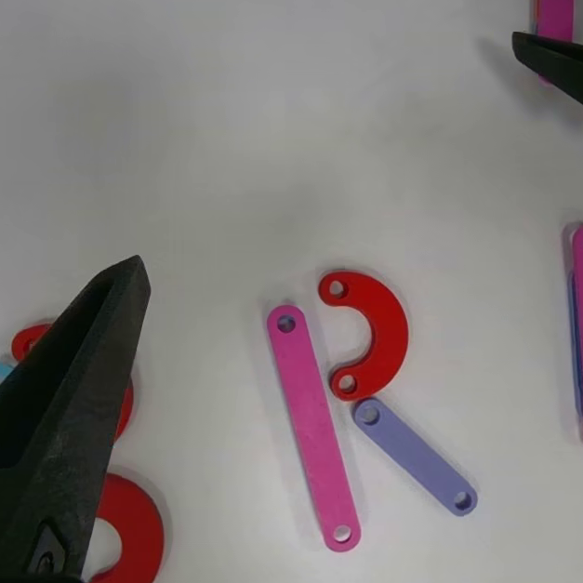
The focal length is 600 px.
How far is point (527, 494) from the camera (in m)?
0.340
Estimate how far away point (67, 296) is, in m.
0.298
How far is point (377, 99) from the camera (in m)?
0.326
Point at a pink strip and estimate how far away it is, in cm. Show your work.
Position in the image: (293, 351)
Edge pixels: (282, 306), (346, 550)
Size in pixels = √((346 - 282)² + (550 - 306)²) = 252 px
Actual size ≈ 13.2 cm
Depth = focal length × actual size / size in pixels = 600 × 13.2 / 252 = 31.4 cm
